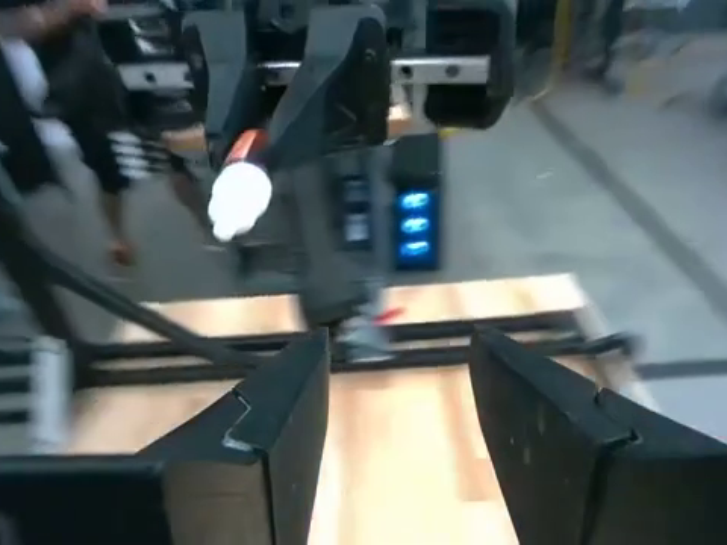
### i need the depth for the spot at pixel (461, 516)
Give it in meters. Use a full sentence.
Relative to the camera, the spot at pixel (461, 516) sits at a depth of 0.5m.

### What's the camera depth reading for the spot at pixel (626, 43) in meters? Use a full sentence.
The spot at pixel (626, 43) appears at a camera distance of 4.4m.

### Depth of the spot at pixel (482, 152) from the viewer in meters? Use a full sentence.
Relative to the camera, the spot at pixel (482, 152) sits at a depth of 3.4m.

